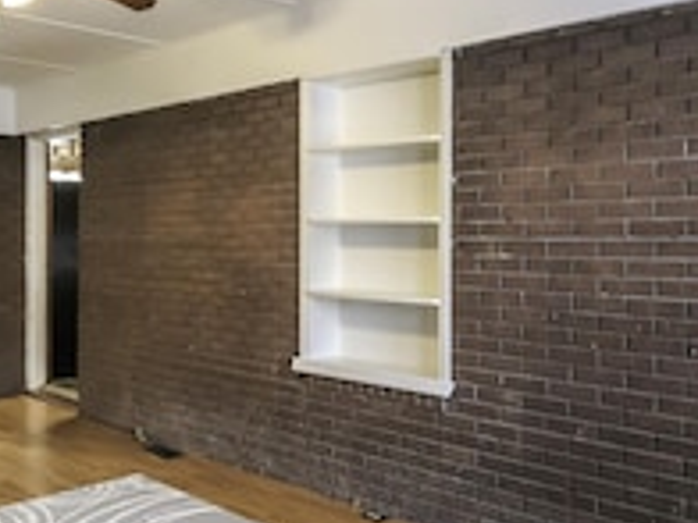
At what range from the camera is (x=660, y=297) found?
118 inches

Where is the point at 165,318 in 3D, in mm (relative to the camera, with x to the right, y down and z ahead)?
(-1110, 367, 5273)

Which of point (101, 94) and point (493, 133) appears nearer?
point (493, 133)

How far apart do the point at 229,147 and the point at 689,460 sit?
117 inches

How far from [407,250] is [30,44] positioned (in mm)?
2676

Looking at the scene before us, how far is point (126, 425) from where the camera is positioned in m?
5.54

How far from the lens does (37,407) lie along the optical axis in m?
6.28

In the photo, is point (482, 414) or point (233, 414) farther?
point (233, 414)

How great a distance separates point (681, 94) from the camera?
116 inches

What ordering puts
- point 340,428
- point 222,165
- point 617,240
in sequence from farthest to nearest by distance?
point 222,165
point 340,428
point 617,240

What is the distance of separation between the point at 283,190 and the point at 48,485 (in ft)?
6.25

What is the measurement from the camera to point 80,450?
5033mm

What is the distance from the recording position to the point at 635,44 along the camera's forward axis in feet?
10.1

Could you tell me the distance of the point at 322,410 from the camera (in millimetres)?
4232

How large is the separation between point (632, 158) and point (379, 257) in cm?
159

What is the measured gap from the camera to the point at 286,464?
14.4ft

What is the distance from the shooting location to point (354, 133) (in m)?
4.45

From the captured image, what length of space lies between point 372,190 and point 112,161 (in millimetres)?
2147

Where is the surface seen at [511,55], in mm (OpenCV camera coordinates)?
(644, -799, 3479)

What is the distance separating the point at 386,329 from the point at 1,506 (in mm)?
1992

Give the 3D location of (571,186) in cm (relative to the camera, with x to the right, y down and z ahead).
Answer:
(84, -27, 327)

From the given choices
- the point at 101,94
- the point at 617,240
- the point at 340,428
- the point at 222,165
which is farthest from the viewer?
the point at 101,94

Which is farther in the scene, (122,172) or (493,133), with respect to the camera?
(122,172)
